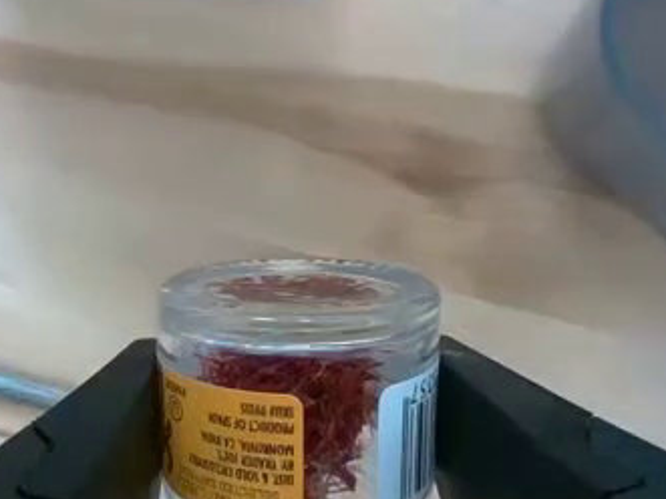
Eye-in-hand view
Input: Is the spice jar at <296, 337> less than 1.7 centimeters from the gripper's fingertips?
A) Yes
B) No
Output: B)
